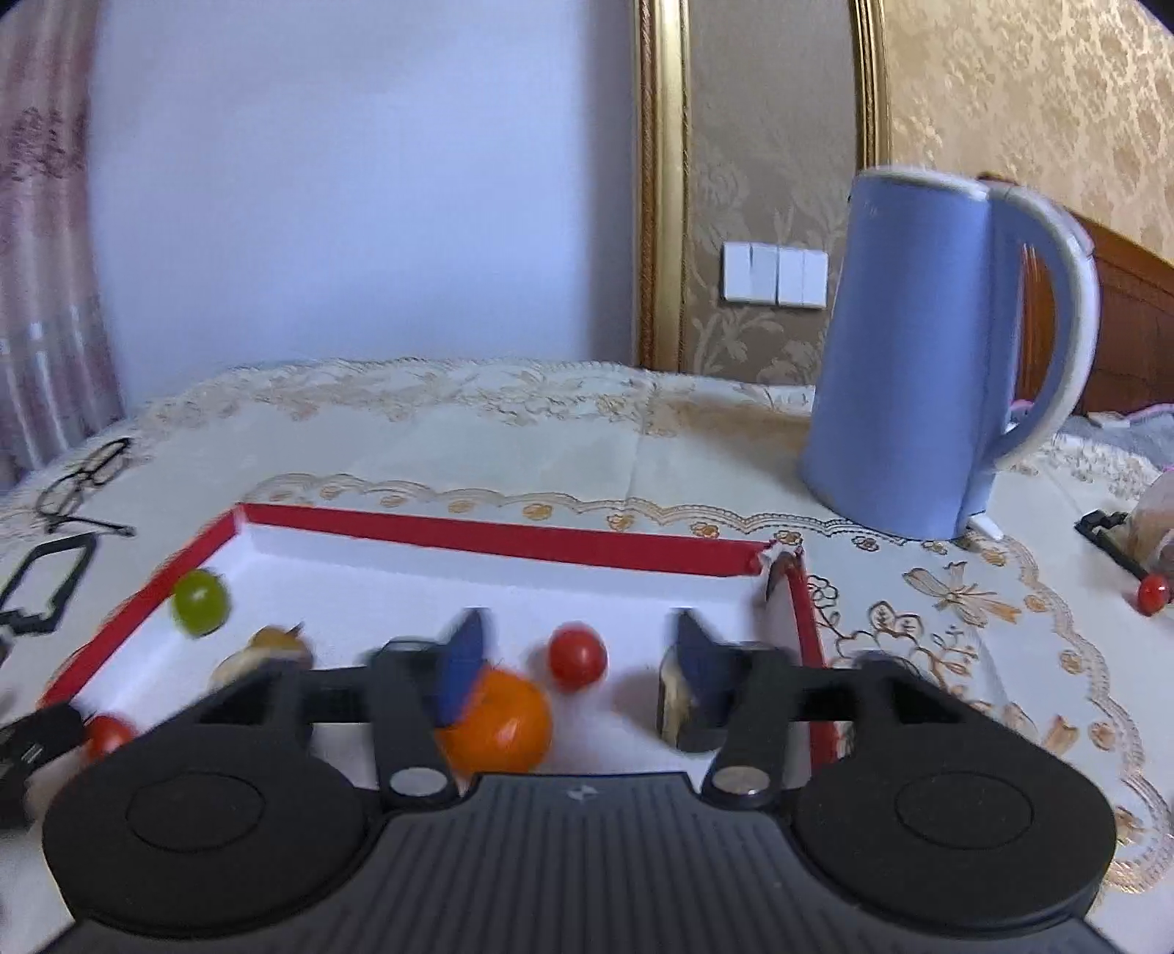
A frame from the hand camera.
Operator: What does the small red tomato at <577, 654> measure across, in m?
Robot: Maybe 0.024 metres.
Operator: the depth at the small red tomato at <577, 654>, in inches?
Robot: 8.4 inches or so.
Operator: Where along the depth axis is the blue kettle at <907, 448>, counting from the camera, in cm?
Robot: It's about 29.5 centimetres away.
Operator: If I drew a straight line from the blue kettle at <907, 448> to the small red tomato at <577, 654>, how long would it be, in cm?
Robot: About 23.6 centimetres apart.
